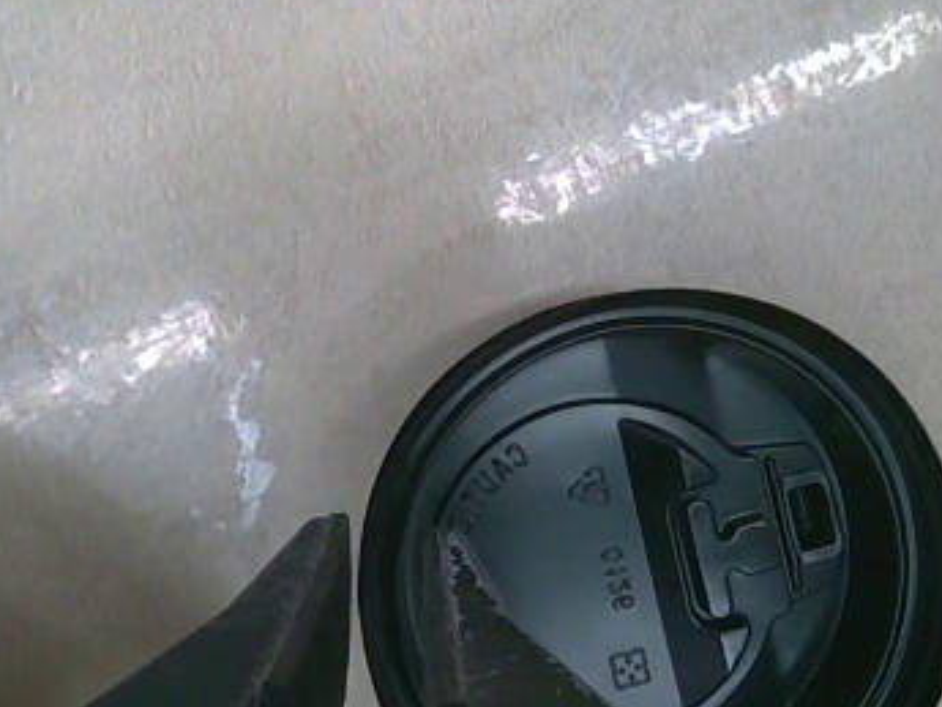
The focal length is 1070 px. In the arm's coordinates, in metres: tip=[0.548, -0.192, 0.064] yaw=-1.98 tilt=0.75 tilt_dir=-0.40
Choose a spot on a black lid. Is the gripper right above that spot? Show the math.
Black lid: pixel (659, 536)
Spot straight below the gripper: (391, 505)
Offset right in the picture ~ 0.044 m
Offset up in the picture ~ -0.005 m
Picture right, in the arm's axes = (cos(yaw), sin(yaw)) = (cos(-1.98), sin(-1.98)) = (-0.398, -0.917)
Picture up, in the arm's axes = (-sin(yaw), cos(yaw)) = (0.917, -0.398)
Move = offset right * picture right + offset up * picture up = 0.044 * (-0.398, -0.917) + (-0.005) * (0.917, -0.398) = (-0.022, -0.038) m
New position = tip + move = (0.548, -0.192) + (-0.022, -0.038) = (0.526, -0.230) m
Distance to move = sqrt((-0.022)**2 + (-0.038)**2) = 0.044 m
Lined up (within 0.02 m)? 0.044 >= 0.02, so no
